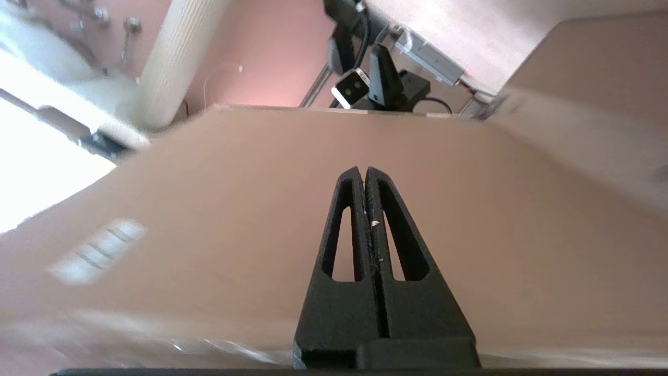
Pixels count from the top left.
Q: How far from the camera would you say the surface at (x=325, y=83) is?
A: 155 cm
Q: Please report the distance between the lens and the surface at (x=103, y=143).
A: 108 cm
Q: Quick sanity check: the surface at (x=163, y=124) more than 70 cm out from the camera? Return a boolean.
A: true
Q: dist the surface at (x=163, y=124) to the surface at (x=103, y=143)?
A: 31 cm
